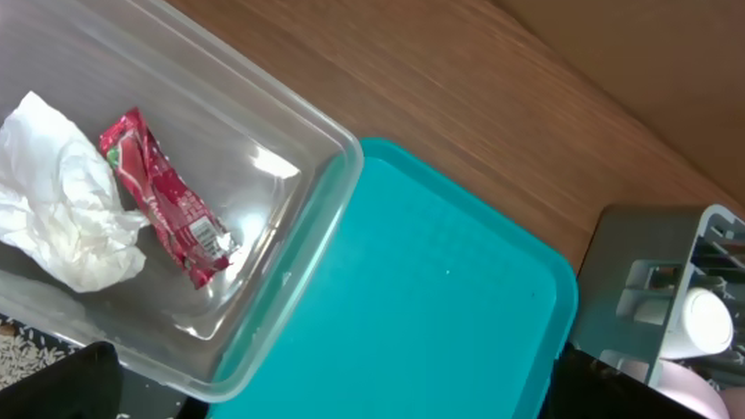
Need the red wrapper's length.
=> 0.130 metres
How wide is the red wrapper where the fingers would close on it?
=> 0.035 metres
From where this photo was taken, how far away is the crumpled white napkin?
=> 0.292 metres
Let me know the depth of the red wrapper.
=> 0.320 metres
